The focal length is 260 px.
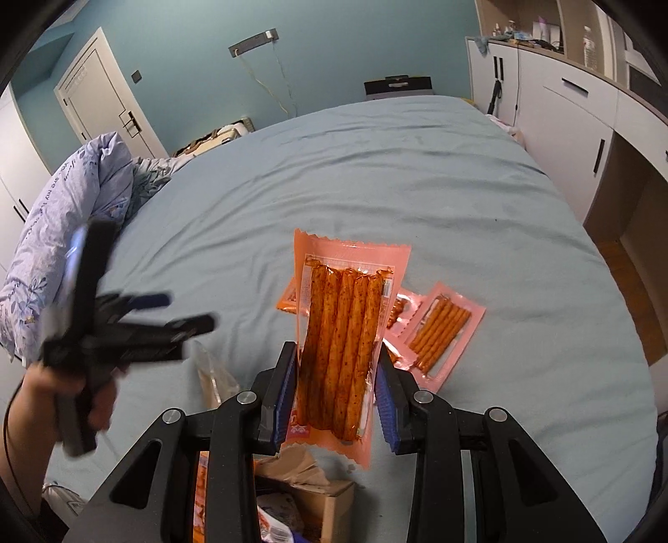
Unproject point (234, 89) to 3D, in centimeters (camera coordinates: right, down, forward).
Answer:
(-67.7, -131.7, 129.7)

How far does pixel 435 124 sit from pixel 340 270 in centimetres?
60.7

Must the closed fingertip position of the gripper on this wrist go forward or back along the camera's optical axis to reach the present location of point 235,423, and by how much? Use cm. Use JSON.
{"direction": "back", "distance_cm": 6.2}

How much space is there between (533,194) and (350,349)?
1.370 feet

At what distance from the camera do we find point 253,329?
1.034 ft

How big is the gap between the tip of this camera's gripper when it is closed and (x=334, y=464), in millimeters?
147

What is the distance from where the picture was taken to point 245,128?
1461mm

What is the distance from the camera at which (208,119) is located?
1462 mm

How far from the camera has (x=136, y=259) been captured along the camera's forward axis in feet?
1.703

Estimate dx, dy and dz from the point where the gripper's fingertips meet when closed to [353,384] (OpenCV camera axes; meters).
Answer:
(0.007, 0.009, -0.015)

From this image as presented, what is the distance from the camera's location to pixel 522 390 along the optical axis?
0.621 feet

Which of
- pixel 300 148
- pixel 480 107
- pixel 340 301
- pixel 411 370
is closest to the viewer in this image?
pixel 340 301

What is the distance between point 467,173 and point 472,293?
0.244m

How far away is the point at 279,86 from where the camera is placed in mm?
1297

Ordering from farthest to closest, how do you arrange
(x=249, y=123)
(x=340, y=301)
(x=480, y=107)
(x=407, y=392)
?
(x=249, y=123) > (x=480, y=107) > (x=340, y=301) > (x=407, y=392)

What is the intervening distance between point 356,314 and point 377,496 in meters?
0.186

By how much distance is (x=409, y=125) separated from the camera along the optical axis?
537 millimetres

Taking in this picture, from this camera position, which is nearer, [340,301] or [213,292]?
[340,301]

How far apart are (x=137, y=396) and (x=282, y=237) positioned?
35.2cm

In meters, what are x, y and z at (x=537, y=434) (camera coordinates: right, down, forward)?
(0.188, 0.138, 0.158)

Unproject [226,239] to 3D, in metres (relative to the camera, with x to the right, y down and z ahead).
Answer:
(-0.193, -0.083, 0.436)

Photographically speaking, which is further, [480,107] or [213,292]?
[480,107]

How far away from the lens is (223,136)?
1.286 m

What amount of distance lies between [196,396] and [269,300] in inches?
6.31

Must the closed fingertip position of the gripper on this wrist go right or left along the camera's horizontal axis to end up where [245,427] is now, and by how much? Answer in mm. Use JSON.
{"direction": "left", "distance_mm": 29}

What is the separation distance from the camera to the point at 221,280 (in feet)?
1.251
